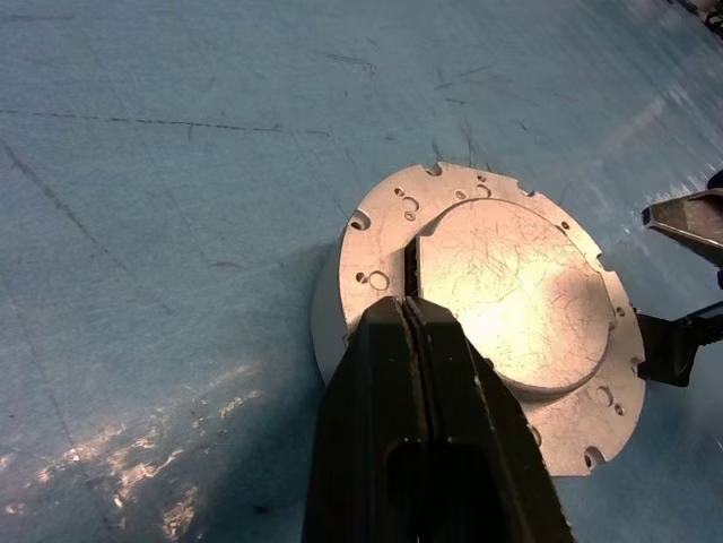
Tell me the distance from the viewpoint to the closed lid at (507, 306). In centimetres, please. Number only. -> 11.5
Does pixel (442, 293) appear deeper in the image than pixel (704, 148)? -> No.
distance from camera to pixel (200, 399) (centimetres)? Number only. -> 11.2
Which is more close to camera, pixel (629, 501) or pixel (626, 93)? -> pixel (629, 501)
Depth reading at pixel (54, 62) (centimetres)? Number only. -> 14.2
